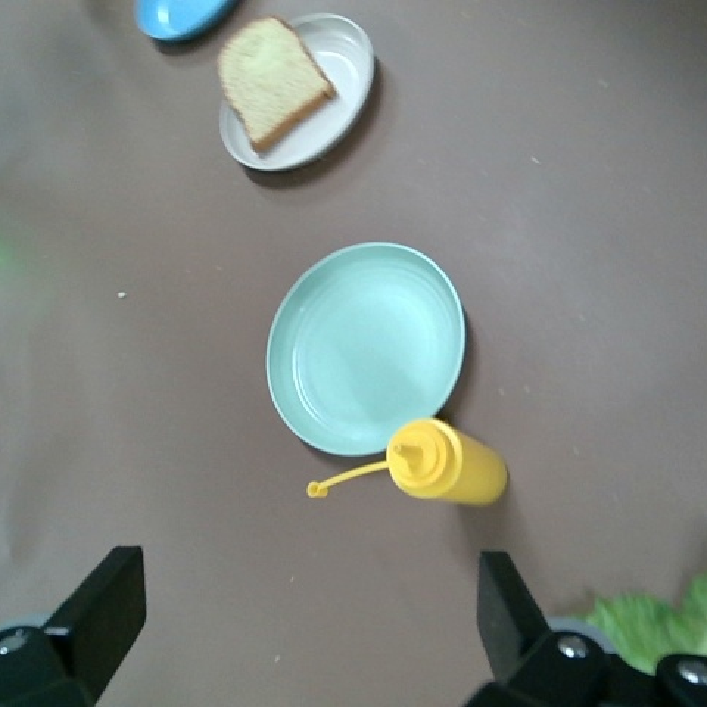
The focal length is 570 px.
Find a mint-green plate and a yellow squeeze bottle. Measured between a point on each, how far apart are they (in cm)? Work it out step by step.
Mint-green plate: pixel (366, 352), depth ≈ 53.1 cm
Yellow squeeze bottle: pixel (433, 460), depth ≈ 32.4 cm
Difference across the image ≈ 7.1 cm
Depth difference = 53.1 - 32.4 = 20.7 cm
Straight-line distance = sqrt(difference across the image^2 + depth difference^2) = sqrt(7.1^2 + 20.7^2) = 21.9 cm
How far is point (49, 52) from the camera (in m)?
0.980
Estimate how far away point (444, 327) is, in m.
0.499
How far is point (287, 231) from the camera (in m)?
0.622
